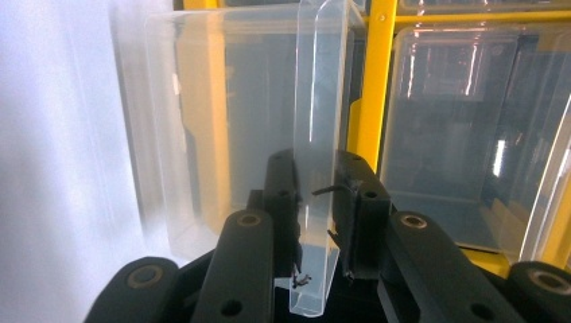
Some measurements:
Need depth of the surface at (18, 197) from the camera.
a. 6.9 centimeters
b. 10.6 centimeters
c. 16.2 centimeters
Answer: b. 10.6 centimeters
quick check: the surface at (107, 41) or the surface at (15, 72) closer to cam?
a. the surface at (15, 72)
b. the surface at (107, 41)
Answer: a. the surface at (15, 72)
The surface at (315, 166) further away than the surface at (489, 167)?
a. No
b. Yes
Answer: a. No
Q: distance between the surface at (315, 166) and the surface at (489, 167)?
a. 71.6 centimeters
b. 149.7 centimeters
c. 16.4 centimeters
d. 34.2 centimeters
Answer: c. 16.4 centimeters
Figure out whether the surface at (18, 85) or the surface at (406, 224) is nearer the camera.
a. the surface at (18, 85)
b. the surface at (406, 224)
Answer: b. the surface at (406, 224)
